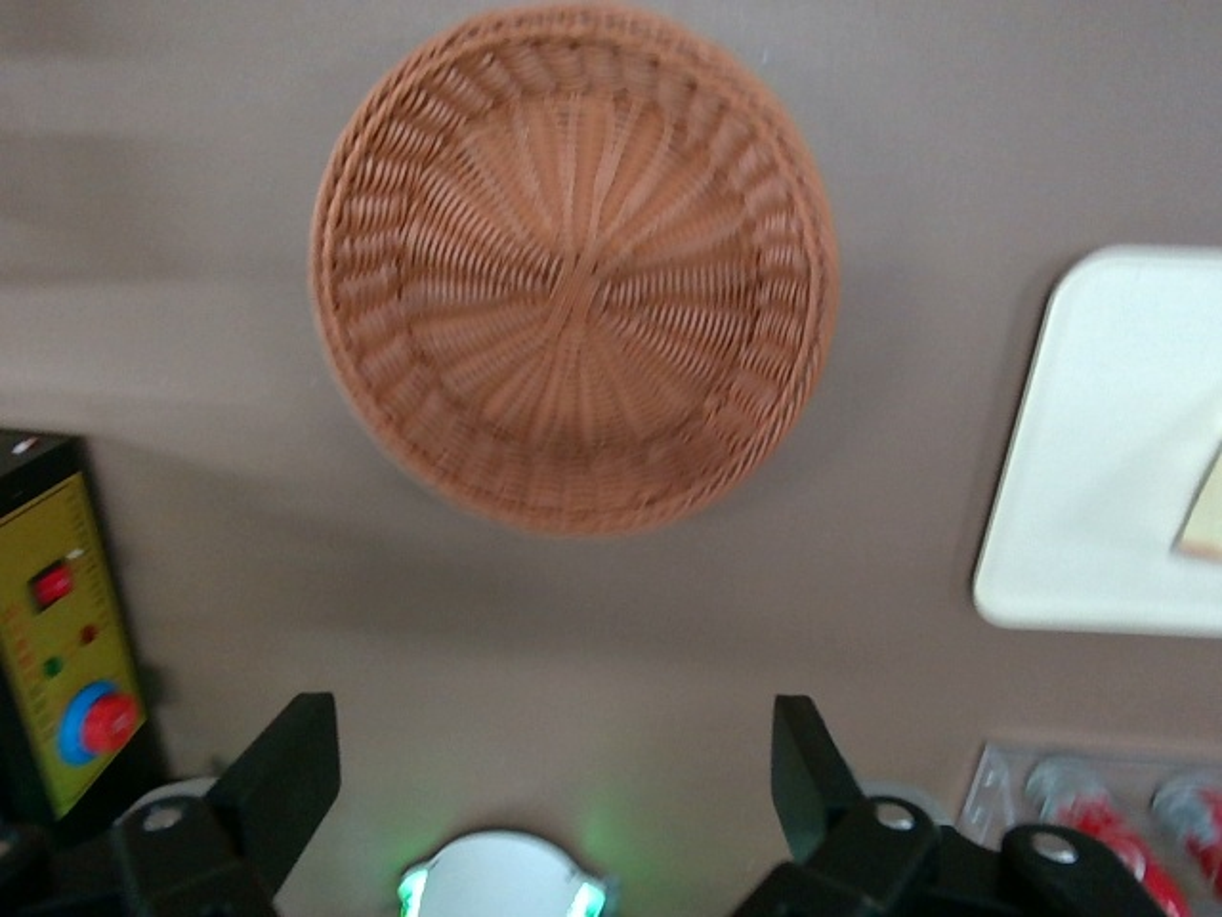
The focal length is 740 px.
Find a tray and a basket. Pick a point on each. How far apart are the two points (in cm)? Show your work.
Tray: at (1098, 476), depth ≈ 50.0 cm
Basket: at (573, 266), depth ≈ 44.1 cm
Offset in the image plane ≈ 37.5 cm
Depth offset = 50.0 - 44.1 = 5.9 cm
Straight-line distance = sqrt(offset in the image plane^2 + depth offset^2) = sqrt(37.5^2 + 5.9^2) = 38.0 cm
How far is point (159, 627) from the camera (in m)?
0.59
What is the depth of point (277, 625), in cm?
58.4
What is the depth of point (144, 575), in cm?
56.9
